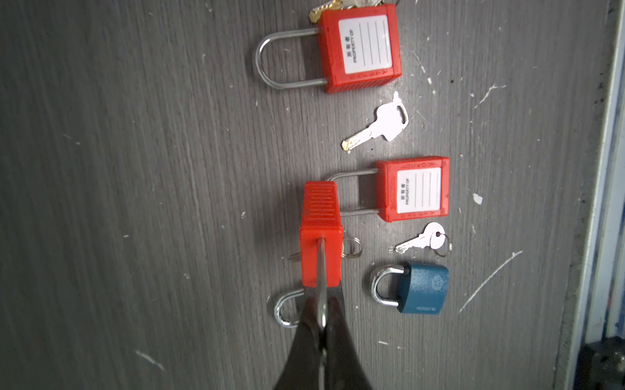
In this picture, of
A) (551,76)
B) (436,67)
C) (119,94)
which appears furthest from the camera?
(551,76)

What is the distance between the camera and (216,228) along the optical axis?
0.478ft

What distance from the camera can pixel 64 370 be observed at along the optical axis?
140mm

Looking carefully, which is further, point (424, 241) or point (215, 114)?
point (424, 241)

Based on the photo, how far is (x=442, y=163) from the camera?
0.485 ft

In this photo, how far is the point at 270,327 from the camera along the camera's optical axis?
16.3 centimetres

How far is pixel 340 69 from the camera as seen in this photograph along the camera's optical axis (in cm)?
12.7

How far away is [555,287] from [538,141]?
143 millimetres

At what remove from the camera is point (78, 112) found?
122 mm

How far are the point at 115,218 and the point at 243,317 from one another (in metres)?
0.102

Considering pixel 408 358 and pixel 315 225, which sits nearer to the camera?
pixel 315 225

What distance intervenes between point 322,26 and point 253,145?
0.077 m

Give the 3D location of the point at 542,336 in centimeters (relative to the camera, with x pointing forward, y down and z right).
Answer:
(22.5, 14.6, 22.9)

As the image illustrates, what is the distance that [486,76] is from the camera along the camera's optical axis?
169mm

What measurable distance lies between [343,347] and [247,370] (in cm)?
14.5

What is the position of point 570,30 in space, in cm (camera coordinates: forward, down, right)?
(17.8, -12.1, 20.5)

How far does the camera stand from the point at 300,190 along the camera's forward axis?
0.502 feet

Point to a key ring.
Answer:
(352, 248)
